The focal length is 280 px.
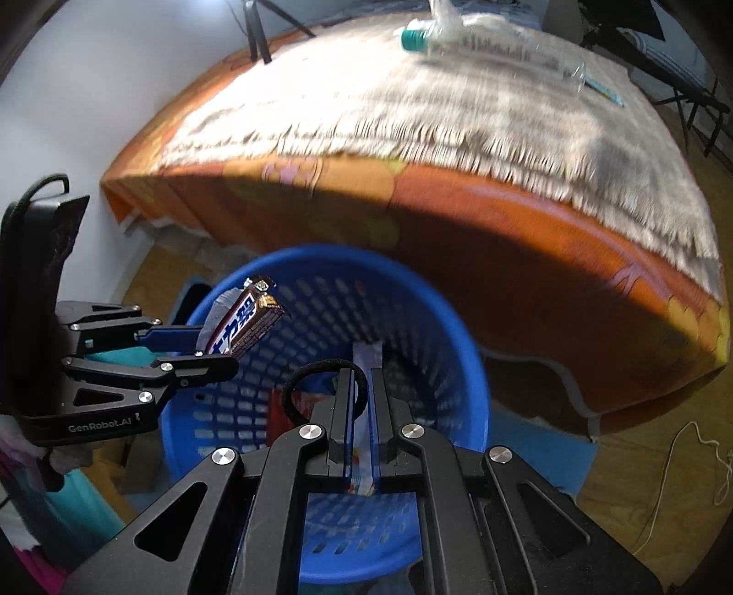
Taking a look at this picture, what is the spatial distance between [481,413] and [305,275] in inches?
6.68

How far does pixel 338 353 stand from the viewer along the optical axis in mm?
381

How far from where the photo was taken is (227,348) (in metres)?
0.17

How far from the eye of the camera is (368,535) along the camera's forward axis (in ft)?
0.55

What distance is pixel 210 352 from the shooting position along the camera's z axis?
172 mm

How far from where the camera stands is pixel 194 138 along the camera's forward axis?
0.26 m

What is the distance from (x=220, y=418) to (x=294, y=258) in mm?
179

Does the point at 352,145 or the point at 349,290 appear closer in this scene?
the point at 352,145

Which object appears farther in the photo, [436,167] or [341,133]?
[341,133]

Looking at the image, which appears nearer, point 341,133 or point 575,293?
point 575,293

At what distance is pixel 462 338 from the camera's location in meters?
0.16

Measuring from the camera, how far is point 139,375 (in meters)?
0.10

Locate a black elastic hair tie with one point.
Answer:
(316,375)

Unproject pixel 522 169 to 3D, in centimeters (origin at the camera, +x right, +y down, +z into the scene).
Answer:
(10.2, -8.5, 14.2)

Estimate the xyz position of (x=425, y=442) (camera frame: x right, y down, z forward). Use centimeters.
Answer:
(1.9, 4.0, 7.2)

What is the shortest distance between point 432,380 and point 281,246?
22.9cm

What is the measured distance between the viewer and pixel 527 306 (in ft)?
0.56

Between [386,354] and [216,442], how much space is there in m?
0.23

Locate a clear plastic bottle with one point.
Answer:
[485,46]
